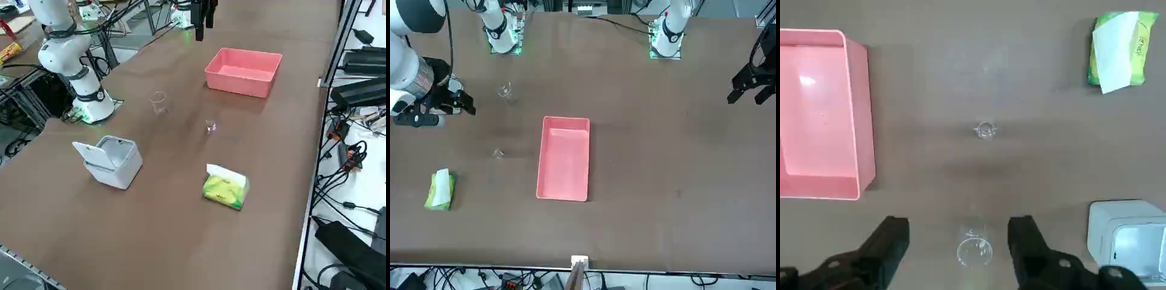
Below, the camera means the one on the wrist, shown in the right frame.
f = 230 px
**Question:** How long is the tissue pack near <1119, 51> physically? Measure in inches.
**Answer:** about 5.6 inches

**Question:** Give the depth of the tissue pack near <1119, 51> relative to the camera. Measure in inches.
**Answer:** about 17.1 inches

